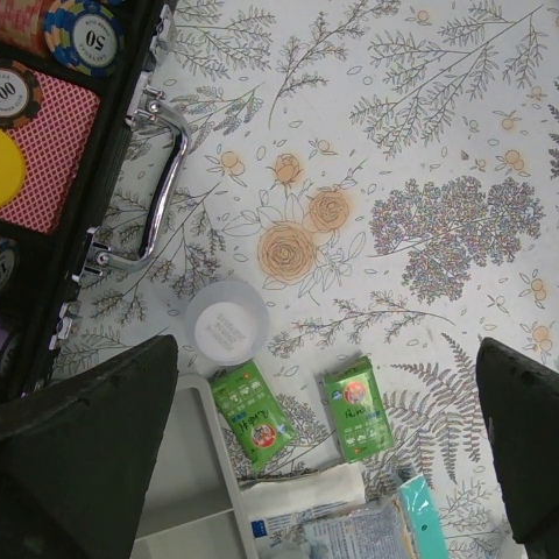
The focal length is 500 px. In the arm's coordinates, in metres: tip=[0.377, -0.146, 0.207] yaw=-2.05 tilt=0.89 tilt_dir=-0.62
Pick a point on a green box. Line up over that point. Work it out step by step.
Green box: pixel (359, 418)
Spot straight below the gripper: (277, 315)
Offset right in the picture ≈ 0.054 m
Offset up in the picture ≈ -0.068 m
Picture right, in the arm's axes = (cos(yaw), sin(yaw)) = (cos(-2.05), sin(-2.05)) = (-0.461, -0.887)
Picture up, in the arm's axes = (-sin(yaw), cos(yaw)) = (0.887, -0.461)
Move = offset right × picture right + offset up × picture up = 0.054 × (-0.461, -0.887) + (-0.068) × (0.887, -0.461) = (-0.085, -0.017) m
New position = tip + move = (0.377, -0.146) + (-0.085, -0.017) = (0.292, -0.163) m
Distance to move = √((-0.085)² + (-0.017)²) = 0.087 m
Lined up before the move (within 0.02 m)? 0.087 ≥ 0.02, so no
